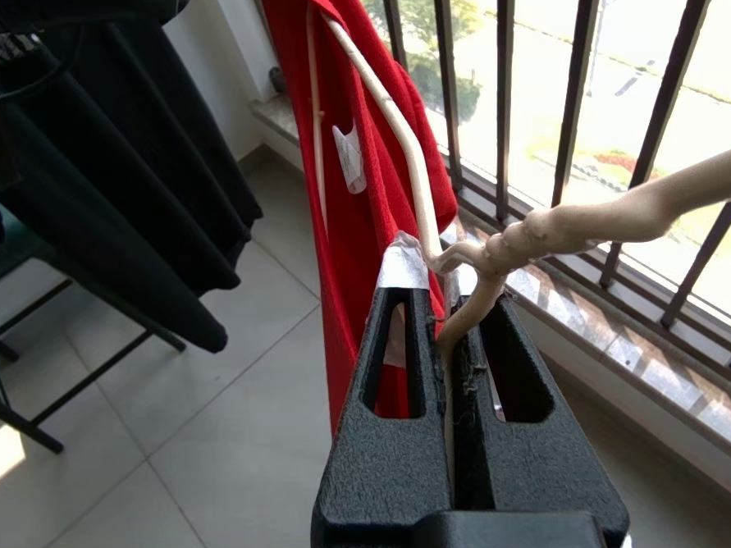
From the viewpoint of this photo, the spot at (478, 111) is 1.014 metres away.
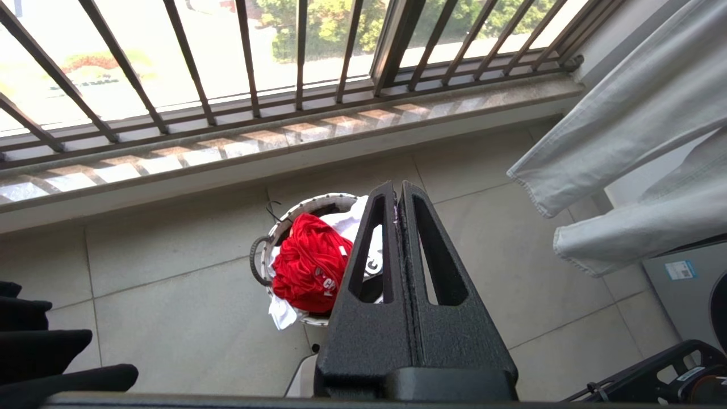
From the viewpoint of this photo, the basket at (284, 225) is 1.045 metres away.
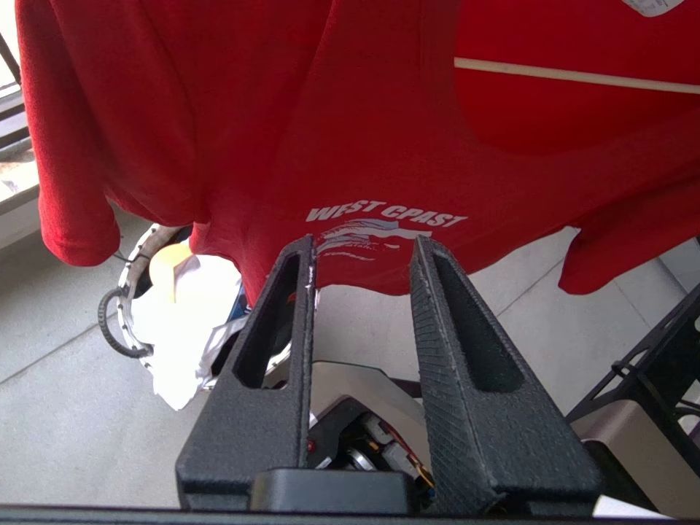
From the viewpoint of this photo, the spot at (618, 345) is 1.580 metres away.
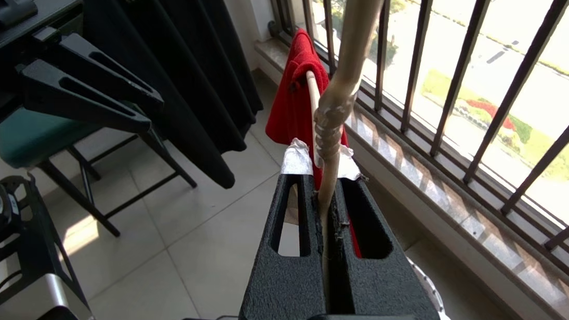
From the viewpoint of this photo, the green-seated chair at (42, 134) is 1.130 metres away.
